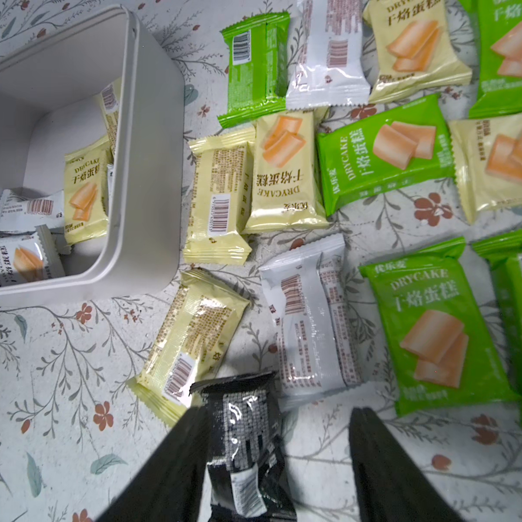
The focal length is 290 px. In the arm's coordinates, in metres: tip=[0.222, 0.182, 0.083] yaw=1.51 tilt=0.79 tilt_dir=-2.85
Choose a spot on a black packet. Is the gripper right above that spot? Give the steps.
Black packet: at (249, 483)
Where the gripper would land: (321, 393)
Gap right in the picture ≈ -0.036 m
Gap up in the picture ≈ -0.040 m
Picture right, in the arm's axes = (cos(yaw), sin(yaw)) = (cos(1.51), sin(1.51)) = (0.061, 0.998)
Picture up, in the arm's axes = (-sin(yaw), cos(yaw)) = (-0.998, 0.061)
Move = gap right · picture right + gap up · picture up = -0.036 · (0.061, 0.998) + (-0.040) · (-0.998, 0.061) = (0.038, -0.038) m
New position = tip + move = (0.222, 0.182) + (0.038, -0.038) = (0.260, 0.144) m
Distance to move = √(0.038² + (-0.038)²) = 0.054 m
Lined up (within 0.02 m)? 0.054 ≥ 0.02, so no
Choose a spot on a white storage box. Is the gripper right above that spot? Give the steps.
White storage box: at (29, 115)
Where the gripper would land: (321, 393)
Gap right in the picture ≈ -0.292 m
Gap up in the picture ≈ 0.229 m
Picture right, in the arm's axes = (cos(yaw), sin(yaw)) = (cos(1.51), sin(1.51)) = (0.061, 0.998)
Picture up, in the arm's axes = (-sin(yaw), cos(yaw)) = (-0.998, 0.061)
Move = gap right · picture right + gap up · picture up = -0.292 · (0.061, 0.998) + 0.229 · (-0.998, 0.061) = (-0.246, -0.277) m
New position = tip + move = (0.222, 0.182) + (-0.246, -0.277) = (-0.024, -0.095) m
Distance to move = √((-0.246)² + (-0.277)²) = 0.370 m
Lined up (within 0.02 m)? 0.370 ≥ 0.02, so no
